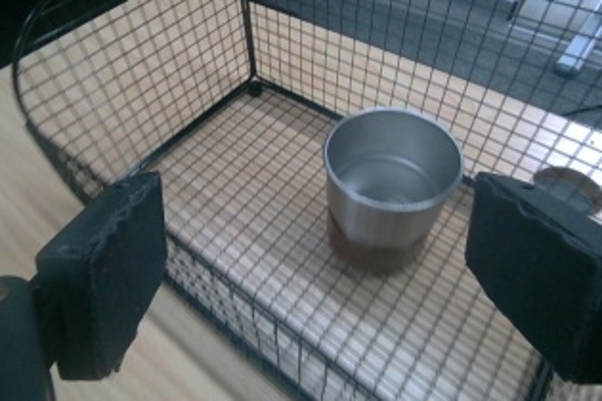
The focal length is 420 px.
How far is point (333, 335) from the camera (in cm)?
25.9
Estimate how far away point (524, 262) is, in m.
0.077
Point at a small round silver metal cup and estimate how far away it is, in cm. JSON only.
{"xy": [392, 153], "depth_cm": 28.6}
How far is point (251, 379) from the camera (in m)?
0.247
